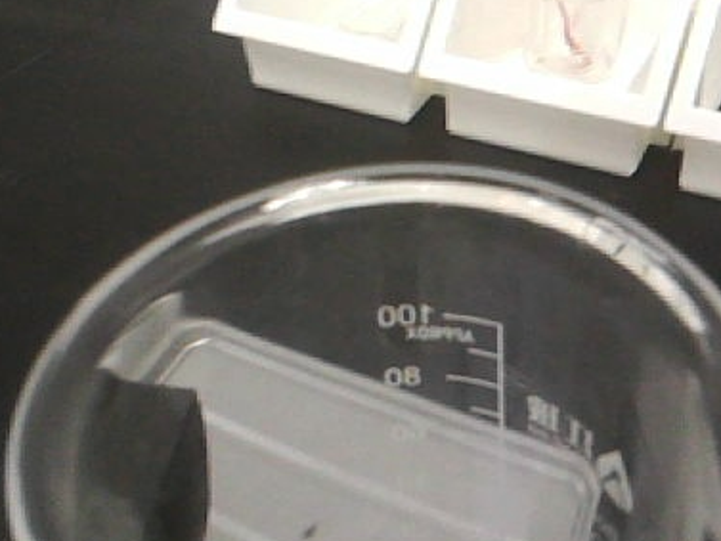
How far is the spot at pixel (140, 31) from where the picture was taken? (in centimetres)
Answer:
77.4
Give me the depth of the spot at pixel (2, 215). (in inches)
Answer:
23.2
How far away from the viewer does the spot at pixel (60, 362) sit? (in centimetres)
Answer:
9.8
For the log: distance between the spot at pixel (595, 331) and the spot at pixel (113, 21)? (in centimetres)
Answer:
74.8
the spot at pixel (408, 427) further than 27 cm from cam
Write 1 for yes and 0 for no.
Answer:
0
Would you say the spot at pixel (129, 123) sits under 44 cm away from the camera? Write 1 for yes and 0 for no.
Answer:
0
